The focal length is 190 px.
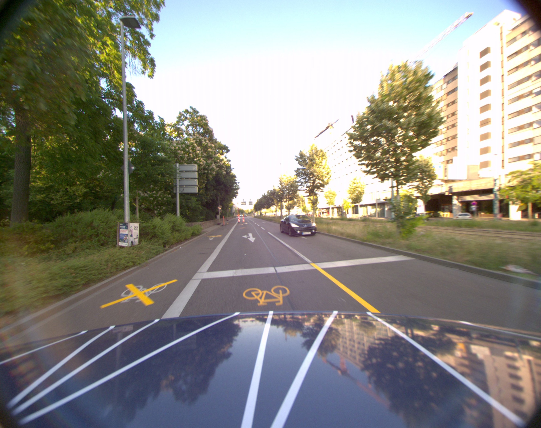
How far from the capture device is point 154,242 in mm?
8410

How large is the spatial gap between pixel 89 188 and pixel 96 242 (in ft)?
74.6

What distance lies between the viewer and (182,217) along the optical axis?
18079 mm

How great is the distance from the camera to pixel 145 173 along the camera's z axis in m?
10.8

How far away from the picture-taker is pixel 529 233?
36.0ft

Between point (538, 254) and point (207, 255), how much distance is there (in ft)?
34.1

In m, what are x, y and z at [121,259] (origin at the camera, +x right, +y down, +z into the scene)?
(-4.55, 1.31, 5.76)

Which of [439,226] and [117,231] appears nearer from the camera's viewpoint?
[117,231]

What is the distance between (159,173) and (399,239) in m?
13.6

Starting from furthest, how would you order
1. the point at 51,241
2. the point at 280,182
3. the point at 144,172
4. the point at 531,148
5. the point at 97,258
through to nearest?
the point at 531,148 > the point at 280,182 > the point at 144,172 > the point at 51,241 > the point at 97,258

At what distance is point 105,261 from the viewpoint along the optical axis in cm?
538

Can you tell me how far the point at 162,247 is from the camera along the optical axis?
346 inches

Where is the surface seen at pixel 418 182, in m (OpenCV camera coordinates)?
(15.18, -3.43, 19.64)

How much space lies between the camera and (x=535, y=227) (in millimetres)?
12328

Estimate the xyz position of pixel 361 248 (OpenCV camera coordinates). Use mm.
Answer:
(3803, 1374, 8058)

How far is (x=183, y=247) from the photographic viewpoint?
32.4ft

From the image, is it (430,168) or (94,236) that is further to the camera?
(430,168)

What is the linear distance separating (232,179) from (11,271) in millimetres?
25106

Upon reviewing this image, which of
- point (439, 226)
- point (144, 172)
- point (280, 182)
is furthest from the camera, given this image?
point (280, 182)

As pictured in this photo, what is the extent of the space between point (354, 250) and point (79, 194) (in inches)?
1095

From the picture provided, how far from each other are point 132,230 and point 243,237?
7.05m

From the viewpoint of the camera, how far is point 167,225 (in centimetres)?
965
